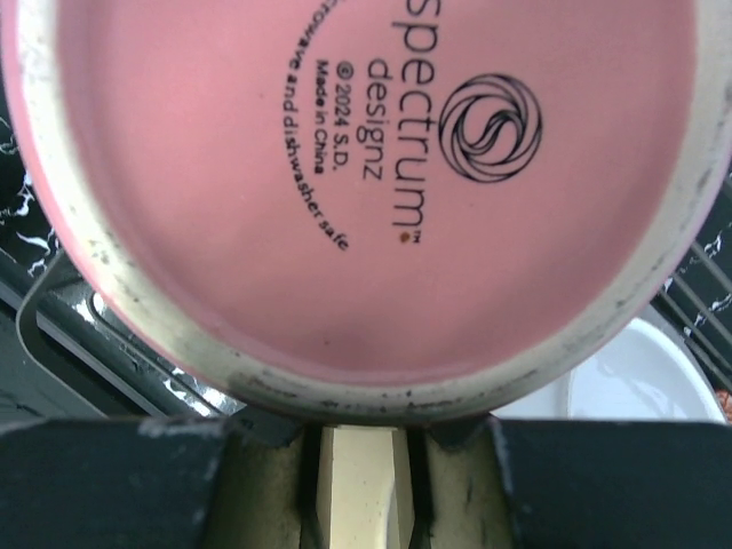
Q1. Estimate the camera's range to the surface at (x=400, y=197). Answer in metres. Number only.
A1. 0.066

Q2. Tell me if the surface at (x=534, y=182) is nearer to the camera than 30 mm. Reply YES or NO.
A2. NO

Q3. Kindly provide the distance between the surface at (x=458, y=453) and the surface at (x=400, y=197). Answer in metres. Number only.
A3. 0.036

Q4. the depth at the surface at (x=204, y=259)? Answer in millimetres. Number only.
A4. 66

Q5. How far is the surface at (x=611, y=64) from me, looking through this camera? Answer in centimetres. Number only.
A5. 6.5

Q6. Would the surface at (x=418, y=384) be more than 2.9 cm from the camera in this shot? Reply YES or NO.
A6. YES

